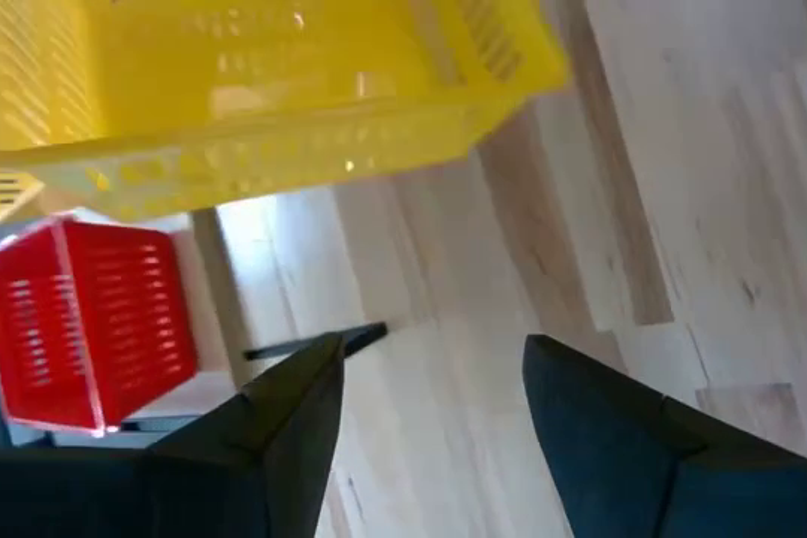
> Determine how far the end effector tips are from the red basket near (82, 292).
The fingertips are 21.1 cm from the red basket near (82, 292).
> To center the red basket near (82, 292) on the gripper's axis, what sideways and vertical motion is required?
The sideways and vertical offset from the gripper's axis to the red basket near (82, 292) is 16.8 cm left and 3.4 cm down.
